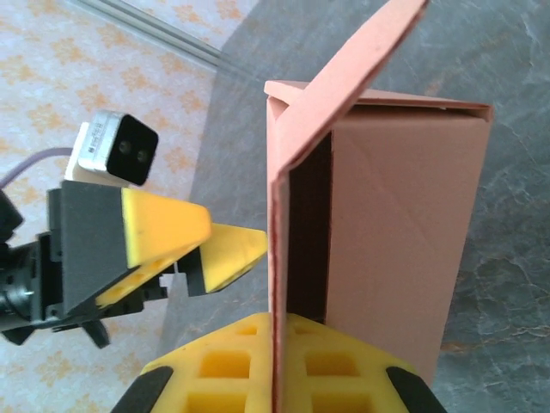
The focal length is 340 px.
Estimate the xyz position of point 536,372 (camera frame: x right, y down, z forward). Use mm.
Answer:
(116, 76, 150)

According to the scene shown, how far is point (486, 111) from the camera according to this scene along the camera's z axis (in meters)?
0.086

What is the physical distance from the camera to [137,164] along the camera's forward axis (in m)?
0.237

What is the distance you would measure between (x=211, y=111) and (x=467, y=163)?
0.666 m

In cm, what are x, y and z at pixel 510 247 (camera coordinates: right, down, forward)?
(11.9, 2.2, 17.1)

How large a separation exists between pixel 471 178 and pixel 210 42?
2.575ft

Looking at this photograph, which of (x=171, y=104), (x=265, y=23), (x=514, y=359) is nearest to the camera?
(x=514, y=359)

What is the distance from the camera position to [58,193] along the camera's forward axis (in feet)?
0.514

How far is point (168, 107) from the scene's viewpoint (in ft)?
2.369

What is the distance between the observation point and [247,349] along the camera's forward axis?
0.071 m

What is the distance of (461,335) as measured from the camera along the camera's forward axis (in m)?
0.181

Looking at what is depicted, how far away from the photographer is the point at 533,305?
0.157 metres

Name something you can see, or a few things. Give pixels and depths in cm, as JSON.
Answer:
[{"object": "paper box", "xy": [395, 232], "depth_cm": 9.2}]

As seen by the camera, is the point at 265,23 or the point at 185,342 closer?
the point at 185,342

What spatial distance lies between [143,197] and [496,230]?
0.589 feet

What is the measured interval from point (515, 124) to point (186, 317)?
1.678 ft

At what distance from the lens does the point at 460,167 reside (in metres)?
0.088
